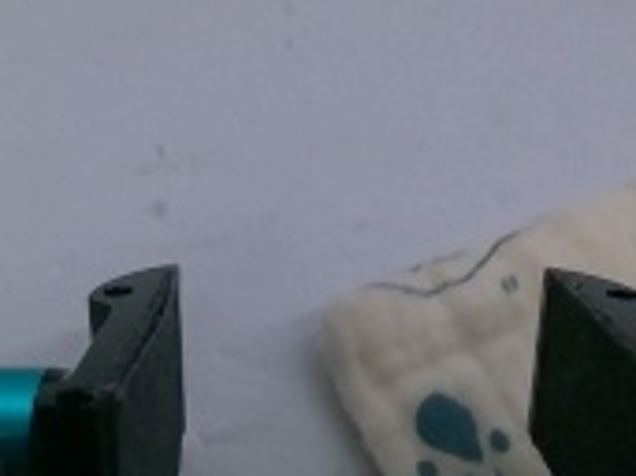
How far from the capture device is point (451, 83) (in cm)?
15.7

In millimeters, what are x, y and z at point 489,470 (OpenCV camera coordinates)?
(24, 32, 112)

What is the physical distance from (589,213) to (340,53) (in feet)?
0.181

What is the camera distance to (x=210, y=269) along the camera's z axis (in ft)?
0.411

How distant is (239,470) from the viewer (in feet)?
0.350

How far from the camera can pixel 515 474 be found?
0.112 m

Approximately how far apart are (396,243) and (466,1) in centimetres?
6.6

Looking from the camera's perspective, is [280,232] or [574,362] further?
[280,232]

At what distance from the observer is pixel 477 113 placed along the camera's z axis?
0.153 meters

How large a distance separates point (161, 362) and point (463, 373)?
0.052m

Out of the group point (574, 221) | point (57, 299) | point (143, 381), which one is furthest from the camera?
point (574, 221)

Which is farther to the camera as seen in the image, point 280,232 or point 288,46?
point 288,46

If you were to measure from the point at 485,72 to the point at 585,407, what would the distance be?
0.293ft

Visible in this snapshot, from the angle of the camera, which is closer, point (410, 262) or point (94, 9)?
point (410, 262)

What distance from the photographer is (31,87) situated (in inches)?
5.62

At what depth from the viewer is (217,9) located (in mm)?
161

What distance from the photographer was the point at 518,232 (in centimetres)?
13.7

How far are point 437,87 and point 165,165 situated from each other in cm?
5.4

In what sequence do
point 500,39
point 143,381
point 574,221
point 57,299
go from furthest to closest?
point 500,39, point 574,221, point 57,299, point 143,381

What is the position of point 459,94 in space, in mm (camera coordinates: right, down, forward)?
(26, -27, 155)

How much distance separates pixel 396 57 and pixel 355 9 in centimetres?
1.5

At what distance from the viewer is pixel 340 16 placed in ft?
0.539

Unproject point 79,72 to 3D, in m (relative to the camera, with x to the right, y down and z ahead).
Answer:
(-0.043, -0.030, 0.146)
